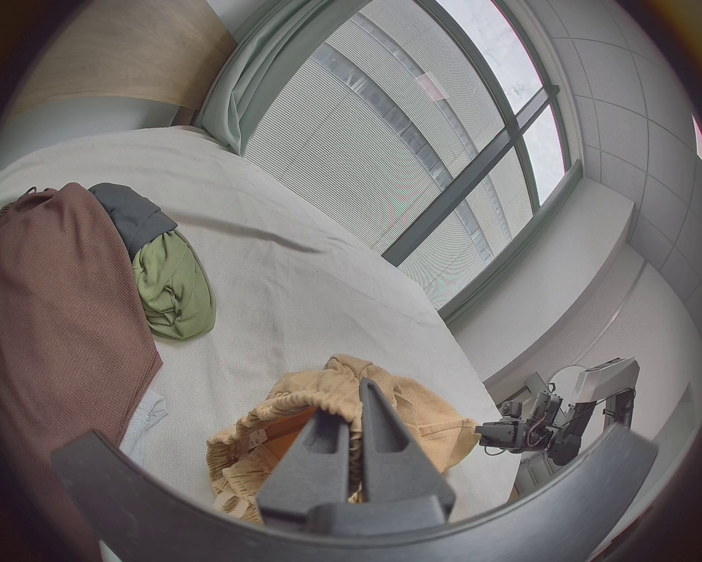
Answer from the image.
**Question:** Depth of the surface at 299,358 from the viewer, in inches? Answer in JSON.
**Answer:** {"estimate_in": 10}

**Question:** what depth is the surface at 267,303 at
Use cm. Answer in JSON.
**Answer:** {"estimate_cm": 30}

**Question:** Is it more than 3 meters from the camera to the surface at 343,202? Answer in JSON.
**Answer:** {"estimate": false}

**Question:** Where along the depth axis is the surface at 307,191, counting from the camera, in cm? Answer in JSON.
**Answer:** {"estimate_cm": 107}

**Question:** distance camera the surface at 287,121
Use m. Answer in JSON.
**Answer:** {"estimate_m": 0.79}

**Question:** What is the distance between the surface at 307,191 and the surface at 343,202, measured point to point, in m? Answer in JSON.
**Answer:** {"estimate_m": 0.24}

